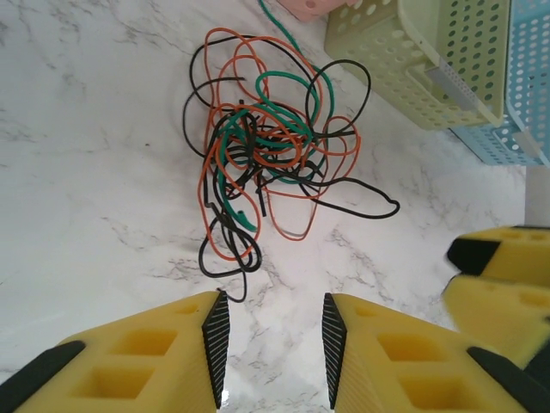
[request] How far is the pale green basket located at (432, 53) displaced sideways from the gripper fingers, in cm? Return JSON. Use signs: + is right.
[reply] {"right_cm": 12.1}
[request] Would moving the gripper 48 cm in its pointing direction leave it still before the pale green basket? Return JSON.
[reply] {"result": false}
